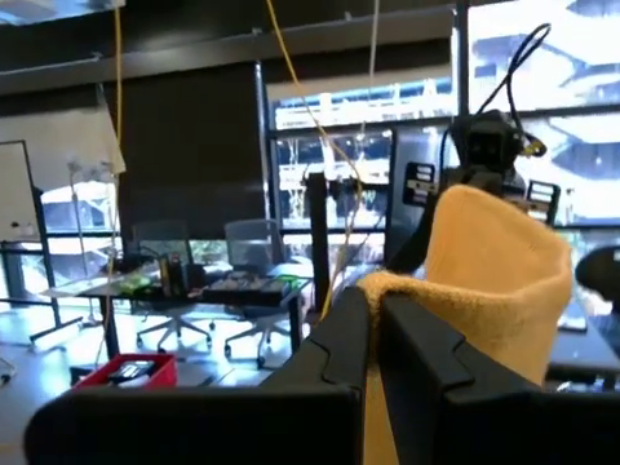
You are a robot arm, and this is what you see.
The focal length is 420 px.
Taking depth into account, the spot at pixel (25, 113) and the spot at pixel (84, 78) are 0.72 meters apart.
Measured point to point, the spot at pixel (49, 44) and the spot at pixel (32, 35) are 0.18 meters apart.
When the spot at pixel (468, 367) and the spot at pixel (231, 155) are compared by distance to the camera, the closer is the spot at pixel (468, 367).
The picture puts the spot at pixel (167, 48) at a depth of 3.23 meters.
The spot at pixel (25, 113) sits 3.71 meters from the camera.
